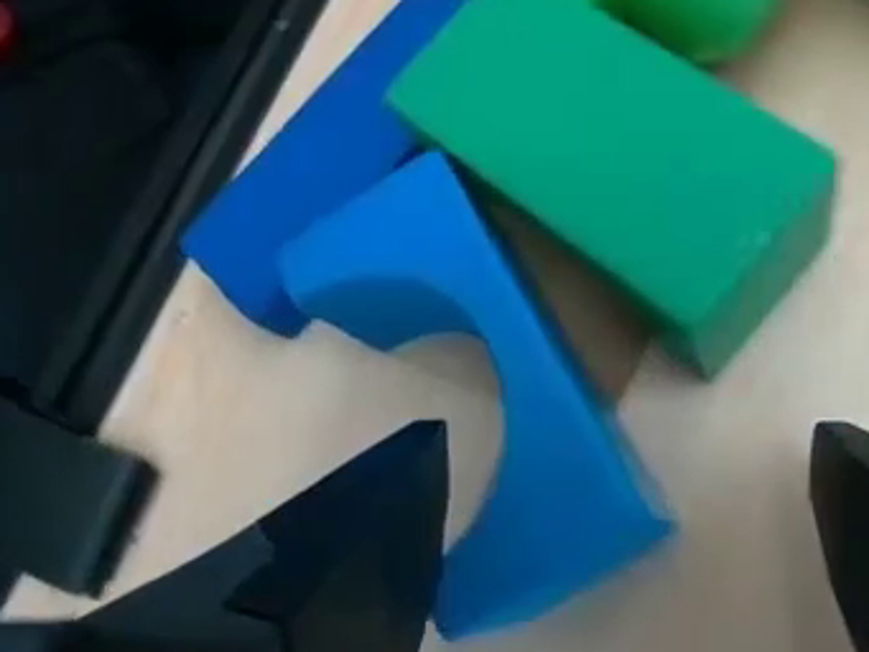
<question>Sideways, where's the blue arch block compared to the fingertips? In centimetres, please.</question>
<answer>0.9 centimeters to the left</answer>
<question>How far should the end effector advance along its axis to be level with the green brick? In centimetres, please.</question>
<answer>0.9 centimeters</answer>
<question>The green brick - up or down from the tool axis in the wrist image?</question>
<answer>Up</answer>
